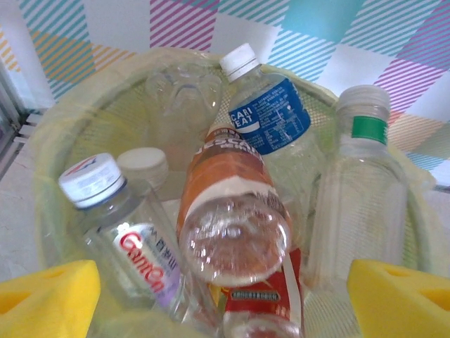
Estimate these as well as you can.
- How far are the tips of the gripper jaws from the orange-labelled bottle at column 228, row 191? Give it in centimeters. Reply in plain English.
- Measured at the fingertips, my distance to the orange-labelled bottle at column 228, row 191 is 4.3 cm.
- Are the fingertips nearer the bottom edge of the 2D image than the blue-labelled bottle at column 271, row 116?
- Yes.
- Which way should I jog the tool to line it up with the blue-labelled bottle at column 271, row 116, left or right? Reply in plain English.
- Compared with the jaws, the blue-labelled bottle at column 271, row 116 is off to the right.
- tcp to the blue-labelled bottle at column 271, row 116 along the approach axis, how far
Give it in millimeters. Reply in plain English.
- The fingertips would come level with the blue-labelled bottle at column 271, row 116 after a forward move of 152 mm.
